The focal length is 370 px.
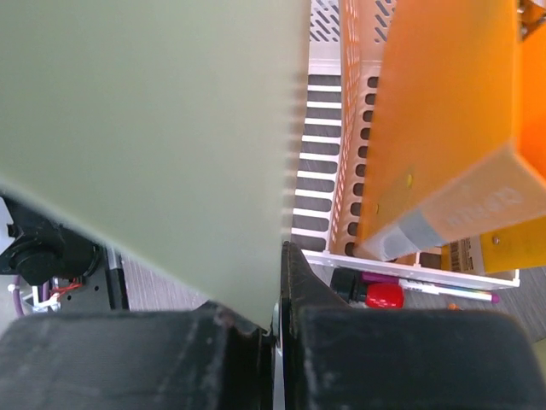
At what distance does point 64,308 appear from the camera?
18.91 inches

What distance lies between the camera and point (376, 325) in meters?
0.03

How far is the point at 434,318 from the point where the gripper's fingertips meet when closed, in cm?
11.7

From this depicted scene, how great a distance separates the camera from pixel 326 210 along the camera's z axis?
0.44 metres

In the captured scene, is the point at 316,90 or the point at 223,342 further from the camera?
the point at 316,90

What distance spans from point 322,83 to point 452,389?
18.83 inches

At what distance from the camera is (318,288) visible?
9.4 cm

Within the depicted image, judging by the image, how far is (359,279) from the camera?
0.38m

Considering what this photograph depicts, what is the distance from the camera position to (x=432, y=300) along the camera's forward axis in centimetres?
38.8

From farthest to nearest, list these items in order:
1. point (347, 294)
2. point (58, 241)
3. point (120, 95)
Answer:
point (58, 241)
point (347, 294)
point (120, 95)

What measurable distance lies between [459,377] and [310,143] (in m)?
0.44

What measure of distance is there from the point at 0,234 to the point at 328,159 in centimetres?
34.1

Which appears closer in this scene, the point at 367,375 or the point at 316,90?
the point at 367,375

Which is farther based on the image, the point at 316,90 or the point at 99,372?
the point at 316,90

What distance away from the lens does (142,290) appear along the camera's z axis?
0.47 metres

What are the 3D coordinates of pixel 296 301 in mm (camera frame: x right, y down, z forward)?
(5, 22, 84)

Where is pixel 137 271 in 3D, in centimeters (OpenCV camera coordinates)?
(-17.3, 8.5, 48.0)

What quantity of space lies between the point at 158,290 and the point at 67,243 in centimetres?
11.8

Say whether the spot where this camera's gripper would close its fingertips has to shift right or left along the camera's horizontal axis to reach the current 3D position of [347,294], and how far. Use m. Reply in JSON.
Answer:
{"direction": "right", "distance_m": 0.075}

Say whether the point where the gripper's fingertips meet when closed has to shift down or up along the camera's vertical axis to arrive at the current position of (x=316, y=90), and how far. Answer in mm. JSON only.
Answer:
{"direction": "up", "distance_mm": 165}

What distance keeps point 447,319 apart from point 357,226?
0.37 meters

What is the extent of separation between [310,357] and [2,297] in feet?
2.02

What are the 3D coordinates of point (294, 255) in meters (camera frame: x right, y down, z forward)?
(0.007, 0.017, 0.122)

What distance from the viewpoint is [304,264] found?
114 mm

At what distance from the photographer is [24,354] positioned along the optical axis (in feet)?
0.11

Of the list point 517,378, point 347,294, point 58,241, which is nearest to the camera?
point 517,378

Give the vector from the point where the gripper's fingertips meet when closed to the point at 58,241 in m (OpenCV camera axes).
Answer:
(-0.234, 0.022, 0.255)
